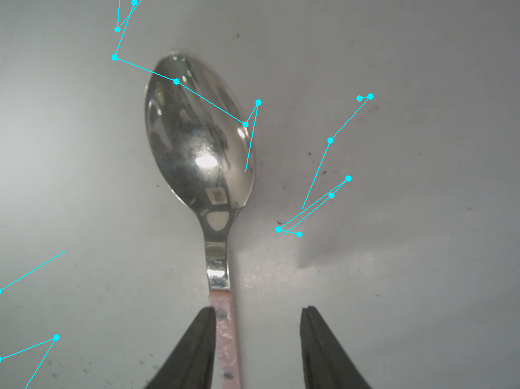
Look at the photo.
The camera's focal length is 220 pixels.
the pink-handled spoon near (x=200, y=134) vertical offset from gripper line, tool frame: up by 70 mm
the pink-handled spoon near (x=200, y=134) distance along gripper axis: 18 mm
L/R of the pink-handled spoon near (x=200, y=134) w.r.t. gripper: left
